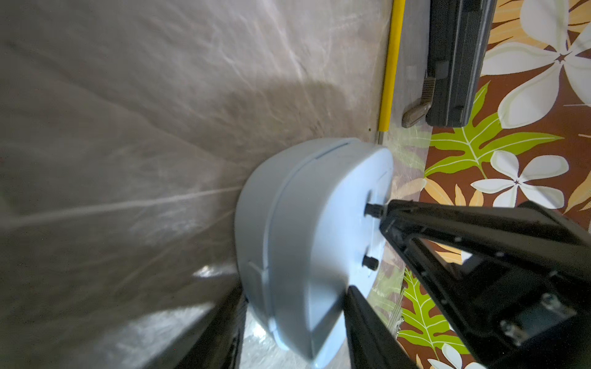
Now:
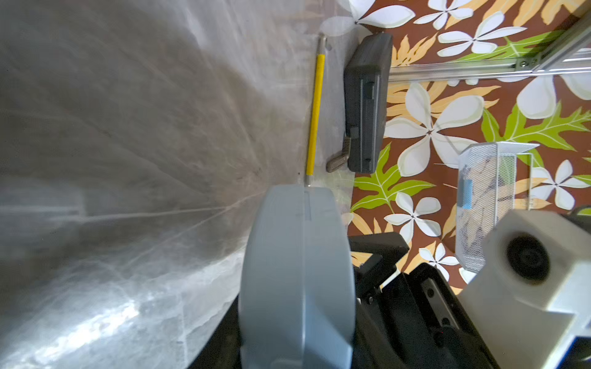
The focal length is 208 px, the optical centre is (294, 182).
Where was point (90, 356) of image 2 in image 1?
out of view
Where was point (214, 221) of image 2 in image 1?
hidden
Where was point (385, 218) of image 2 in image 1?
[473, 184]
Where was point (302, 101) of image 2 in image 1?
[376, 16]
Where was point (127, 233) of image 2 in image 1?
[113, 236]
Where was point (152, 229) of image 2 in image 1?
[158, 225]
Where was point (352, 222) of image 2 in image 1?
[424, 189]
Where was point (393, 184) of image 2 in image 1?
[488, 140]
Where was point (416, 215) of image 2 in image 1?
[523, 180]
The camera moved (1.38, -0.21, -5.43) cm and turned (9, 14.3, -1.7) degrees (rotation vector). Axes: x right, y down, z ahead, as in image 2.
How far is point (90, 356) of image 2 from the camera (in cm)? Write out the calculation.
In image 1: out of view, so can't triangulate
Depth ≈ 8.7 cm
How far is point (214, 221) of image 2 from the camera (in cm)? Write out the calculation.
In image 1: hidden, so can't triangulate
Depth ≈ 14.1 cm
